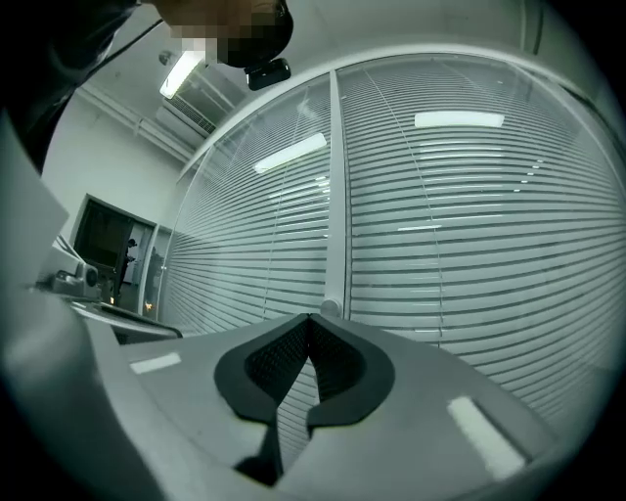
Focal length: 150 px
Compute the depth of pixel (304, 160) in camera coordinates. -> 41.3 centimetres.
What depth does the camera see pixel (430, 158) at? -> 22.3 centimetres.
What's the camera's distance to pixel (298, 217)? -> 35.6 centimetres.
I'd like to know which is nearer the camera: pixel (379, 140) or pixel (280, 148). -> Pixel (379, 140).
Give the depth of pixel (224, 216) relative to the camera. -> 54.2 centimetres.
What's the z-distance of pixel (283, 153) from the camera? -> 48.4 centimetres.
